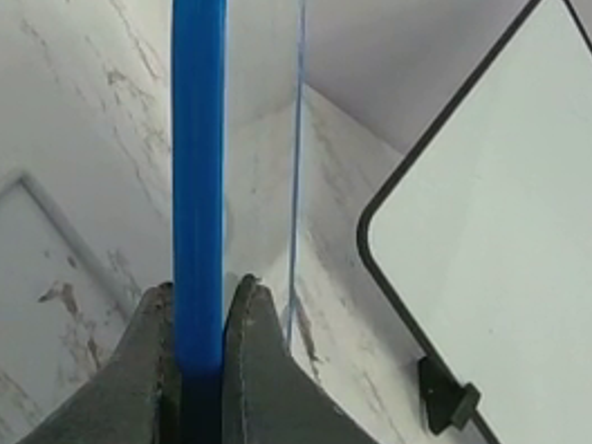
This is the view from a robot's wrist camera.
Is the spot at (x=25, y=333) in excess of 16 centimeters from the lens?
yes
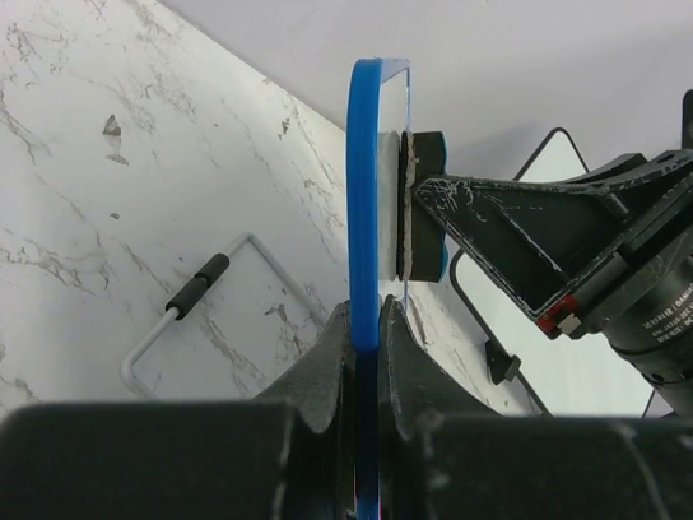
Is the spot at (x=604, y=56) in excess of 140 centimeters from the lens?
no
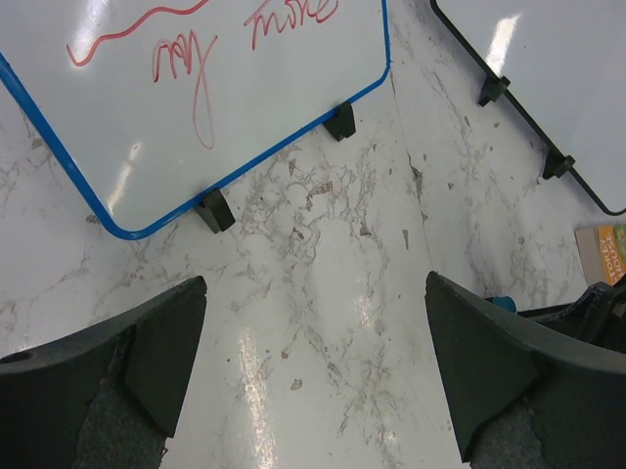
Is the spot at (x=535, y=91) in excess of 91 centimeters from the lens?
no
